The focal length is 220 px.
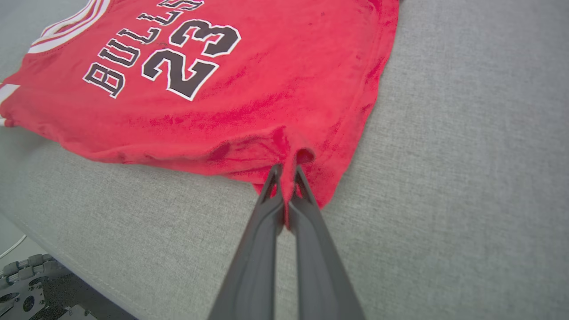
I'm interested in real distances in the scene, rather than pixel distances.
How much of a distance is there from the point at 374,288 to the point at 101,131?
25.4cm

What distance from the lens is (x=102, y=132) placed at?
19.5 centimetres

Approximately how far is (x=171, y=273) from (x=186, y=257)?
0.054 ft

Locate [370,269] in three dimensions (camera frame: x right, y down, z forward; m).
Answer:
(0.053, 0.068, 0.130)

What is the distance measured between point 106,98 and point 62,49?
0.14 meters

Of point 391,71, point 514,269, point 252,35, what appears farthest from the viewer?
point 252,35

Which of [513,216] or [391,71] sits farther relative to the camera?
[391,71]

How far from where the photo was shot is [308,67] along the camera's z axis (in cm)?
18.7

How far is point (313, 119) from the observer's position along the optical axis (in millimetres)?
165

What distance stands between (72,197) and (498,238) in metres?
0.33

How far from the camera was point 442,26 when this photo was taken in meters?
0.20

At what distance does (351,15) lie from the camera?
204 mm

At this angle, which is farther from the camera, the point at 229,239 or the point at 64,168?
the point at 64,168

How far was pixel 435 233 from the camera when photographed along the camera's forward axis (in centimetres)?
13.0

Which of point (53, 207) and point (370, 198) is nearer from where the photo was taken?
point (370, 198)

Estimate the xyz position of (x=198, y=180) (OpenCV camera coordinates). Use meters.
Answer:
(-0.065, 0.018, 0.168)

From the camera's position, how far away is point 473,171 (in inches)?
5.49

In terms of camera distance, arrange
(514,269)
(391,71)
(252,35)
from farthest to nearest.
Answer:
(252,35) → (391,71) → (514,269)

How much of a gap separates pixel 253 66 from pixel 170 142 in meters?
0.10

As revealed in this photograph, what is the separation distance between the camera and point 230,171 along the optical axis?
160mm

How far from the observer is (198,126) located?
18.2 centimetres

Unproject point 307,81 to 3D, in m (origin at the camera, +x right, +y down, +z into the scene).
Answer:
(0.021, -0.063, 0.180)

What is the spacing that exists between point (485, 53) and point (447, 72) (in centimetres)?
4.4
